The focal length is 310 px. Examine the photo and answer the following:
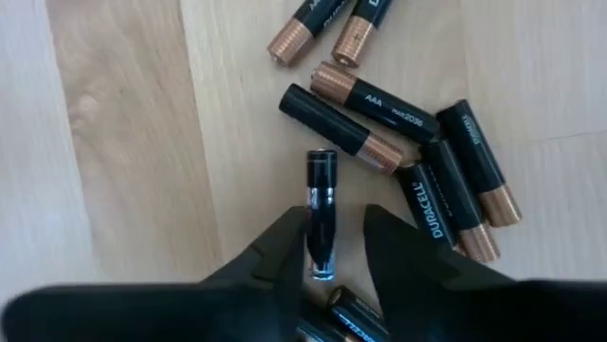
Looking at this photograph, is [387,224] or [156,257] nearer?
[387,224]

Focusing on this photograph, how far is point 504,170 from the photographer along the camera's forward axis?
0.335ft

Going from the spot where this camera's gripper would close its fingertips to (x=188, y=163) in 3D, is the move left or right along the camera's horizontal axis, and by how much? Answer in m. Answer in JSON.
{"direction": "left", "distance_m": 0.049}

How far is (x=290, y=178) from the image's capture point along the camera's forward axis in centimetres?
10.5

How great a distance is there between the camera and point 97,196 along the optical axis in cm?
10.8

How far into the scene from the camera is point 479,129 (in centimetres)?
9.3

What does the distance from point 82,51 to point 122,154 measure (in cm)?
3.7

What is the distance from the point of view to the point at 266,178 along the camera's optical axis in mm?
105

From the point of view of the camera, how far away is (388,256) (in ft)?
0.274

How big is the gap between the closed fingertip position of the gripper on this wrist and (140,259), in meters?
0.069

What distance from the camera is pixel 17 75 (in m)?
0.106

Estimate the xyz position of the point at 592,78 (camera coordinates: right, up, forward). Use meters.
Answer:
(0.094, 0.029, 0.099)

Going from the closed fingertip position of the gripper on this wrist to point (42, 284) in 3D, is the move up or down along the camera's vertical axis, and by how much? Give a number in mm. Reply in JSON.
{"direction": "down", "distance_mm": 23}

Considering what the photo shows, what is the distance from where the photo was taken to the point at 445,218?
9.5 cm

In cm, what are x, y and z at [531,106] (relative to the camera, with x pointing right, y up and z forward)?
(7.5, 2.0, 10.0)

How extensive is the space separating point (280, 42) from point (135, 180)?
2.68 inches

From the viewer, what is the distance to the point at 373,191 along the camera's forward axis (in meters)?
0.104

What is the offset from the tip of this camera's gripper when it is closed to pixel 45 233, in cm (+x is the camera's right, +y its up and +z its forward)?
(-10.2, -0.4, 0.1)

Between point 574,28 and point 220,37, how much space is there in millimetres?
114

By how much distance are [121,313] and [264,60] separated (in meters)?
0.086

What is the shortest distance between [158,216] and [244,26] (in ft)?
0.233

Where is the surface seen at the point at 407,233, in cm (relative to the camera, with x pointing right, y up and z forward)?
(2.8, -1.7, 8.2)

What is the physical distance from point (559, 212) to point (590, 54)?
0.052 m
